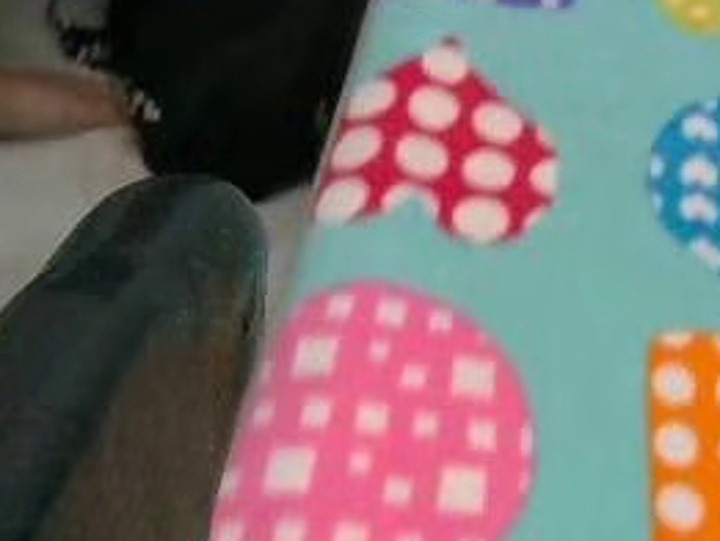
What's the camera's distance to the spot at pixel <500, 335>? 0.480 metres.
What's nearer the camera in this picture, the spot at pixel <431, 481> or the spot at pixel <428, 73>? The spot at pixel <431, 481>.
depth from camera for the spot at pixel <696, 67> 0.605 metres.
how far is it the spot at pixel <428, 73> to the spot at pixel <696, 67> 0.153 metres.
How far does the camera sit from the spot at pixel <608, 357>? 0.478 metres.
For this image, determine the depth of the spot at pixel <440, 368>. 0.468 metres.
